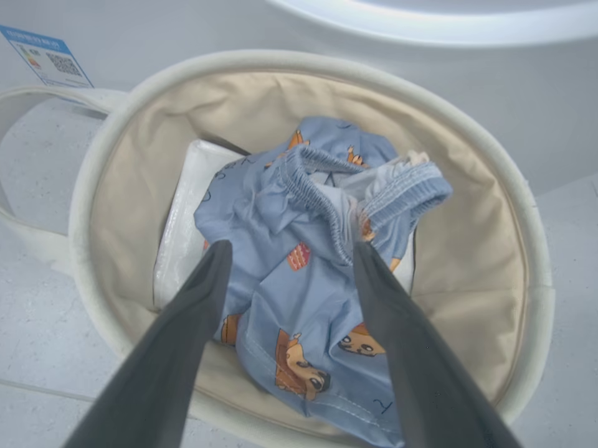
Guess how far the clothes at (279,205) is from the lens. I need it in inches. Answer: Its depth is about 7.6 in.
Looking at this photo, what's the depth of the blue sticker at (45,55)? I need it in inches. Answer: Close to 12.0 in.
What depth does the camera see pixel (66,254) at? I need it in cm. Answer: It's about 18.6 cm away.
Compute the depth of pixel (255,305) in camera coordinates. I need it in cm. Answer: Around 20.8 cm.
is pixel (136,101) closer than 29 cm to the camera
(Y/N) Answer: Y.
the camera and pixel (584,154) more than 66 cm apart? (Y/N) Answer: N.
